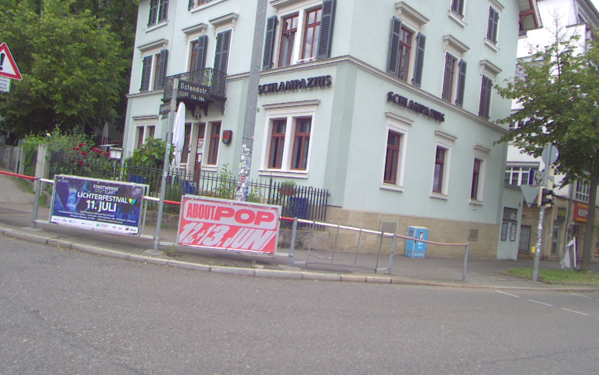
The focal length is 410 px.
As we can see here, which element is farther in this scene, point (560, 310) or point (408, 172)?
point (408, 172)

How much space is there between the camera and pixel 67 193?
26.6 feet

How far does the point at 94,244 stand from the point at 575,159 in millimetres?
18627

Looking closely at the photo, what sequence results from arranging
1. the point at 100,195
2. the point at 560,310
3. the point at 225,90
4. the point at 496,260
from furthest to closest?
the point at 496,260 → the point at 225,90 → the point at 560,310 → the point at 100,195

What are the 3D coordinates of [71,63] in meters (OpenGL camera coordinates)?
(-12.65, 6.64, -23.62)

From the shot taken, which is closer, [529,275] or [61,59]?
[529,275]

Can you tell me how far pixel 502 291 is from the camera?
10220 millimetres

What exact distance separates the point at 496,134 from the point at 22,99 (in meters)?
24.7

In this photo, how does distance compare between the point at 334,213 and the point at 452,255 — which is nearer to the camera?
the point at 334,213

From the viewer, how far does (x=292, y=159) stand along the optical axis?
14074 mm

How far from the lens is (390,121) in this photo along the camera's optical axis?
13920mm

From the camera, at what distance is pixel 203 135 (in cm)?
1792

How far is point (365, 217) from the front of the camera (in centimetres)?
1332

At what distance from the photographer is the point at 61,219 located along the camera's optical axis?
8.10 meters

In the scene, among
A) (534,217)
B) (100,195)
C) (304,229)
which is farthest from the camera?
(534,217)

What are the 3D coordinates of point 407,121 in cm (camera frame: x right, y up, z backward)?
(377, 221, -1437)

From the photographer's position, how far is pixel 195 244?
7.89 meters

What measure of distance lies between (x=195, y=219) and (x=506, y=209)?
686 inches

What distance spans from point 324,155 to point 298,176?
1198 millimetres

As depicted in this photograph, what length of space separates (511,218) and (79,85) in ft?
79.6

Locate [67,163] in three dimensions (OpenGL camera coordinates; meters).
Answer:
(-6.37, 0.62, -11.62)

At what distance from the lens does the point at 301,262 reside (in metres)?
9.35

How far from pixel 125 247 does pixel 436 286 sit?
663cm
